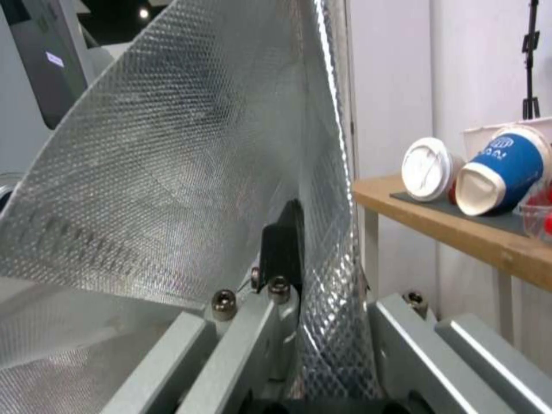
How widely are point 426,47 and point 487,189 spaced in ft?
3.740

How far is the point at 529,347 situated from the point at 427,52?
981mm

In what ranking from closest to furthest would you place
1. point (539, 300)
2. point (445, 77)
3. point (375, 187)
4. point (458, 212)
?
point (458, 212), point (375, 187), point (539, 300), point (445, 77)

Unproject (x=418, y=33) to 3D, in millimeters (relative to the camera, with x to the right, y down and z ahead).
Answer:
(638, -604, 1268)

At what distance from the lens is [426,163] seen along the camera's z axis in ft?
1.579

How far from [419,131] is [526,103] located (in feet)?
1.853

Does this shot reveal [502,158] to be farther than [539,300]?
No

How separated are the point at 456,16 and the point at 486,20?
162 mm

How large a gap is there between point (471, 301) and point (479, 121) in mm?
588

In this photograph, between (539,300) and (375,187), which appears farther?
(539,300)

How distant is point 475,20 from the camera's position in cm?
106.3

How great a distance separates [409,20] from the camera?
4.122 feet

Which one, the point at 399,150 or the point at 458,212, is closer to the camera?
the point at 458,212

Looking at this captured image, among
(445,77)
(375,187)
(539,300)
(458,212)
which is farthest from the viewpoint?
(445,77)

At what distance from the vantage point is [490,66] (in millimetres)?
1020

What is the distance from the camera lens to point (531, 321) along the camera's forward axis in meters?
0.956

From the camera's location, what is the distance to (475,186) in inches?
14.85

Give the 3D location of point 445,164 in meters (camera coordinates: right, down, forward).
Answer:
(0.278, -0.055, 0.462)

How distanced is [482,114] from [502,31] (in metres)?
0.220

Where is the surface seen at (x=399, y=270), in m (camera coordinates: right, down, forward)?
(0.611, 0.237, 1.412)

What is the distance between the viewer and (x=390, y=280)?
1.413 meters

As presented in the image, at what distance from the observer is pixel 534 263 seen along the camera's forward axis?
254 mm

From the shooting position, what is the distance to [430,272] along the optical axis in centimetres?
142.9
